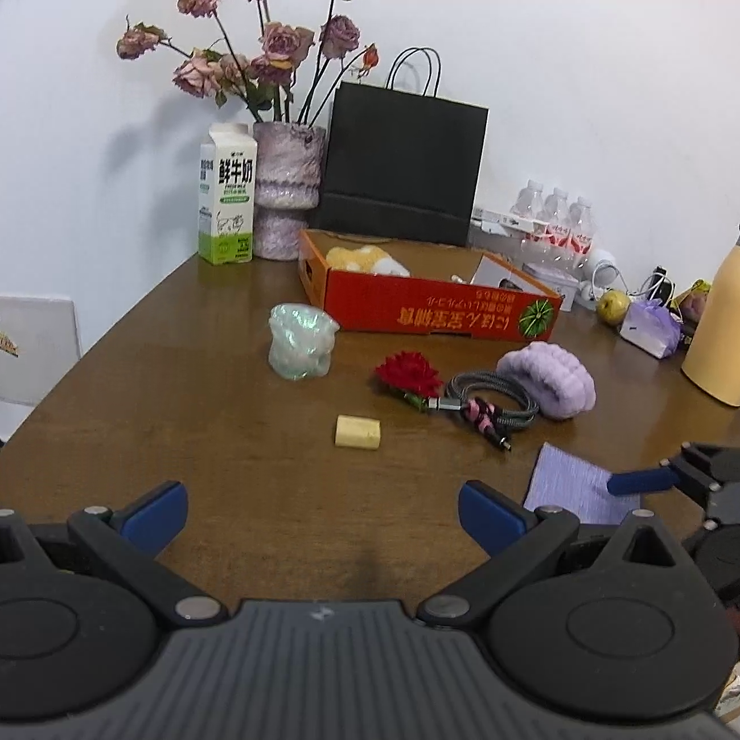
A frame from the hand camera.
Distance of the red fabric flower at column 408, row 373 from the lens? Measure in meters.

~0.345 m

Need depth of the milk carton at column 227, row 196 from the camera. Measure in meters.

~0.607 m

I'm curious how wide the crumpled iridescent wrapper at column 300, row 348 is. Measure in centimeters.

~5.4 cm

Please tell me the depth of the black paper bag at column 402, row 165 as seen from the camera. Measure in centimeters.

~62.2 cm

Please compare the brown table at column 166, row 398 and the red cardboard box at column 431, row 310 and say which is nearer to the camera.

the brown table

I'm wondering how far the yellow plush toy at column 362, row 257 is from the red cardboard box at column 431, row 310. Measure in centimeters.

~16.5 cm

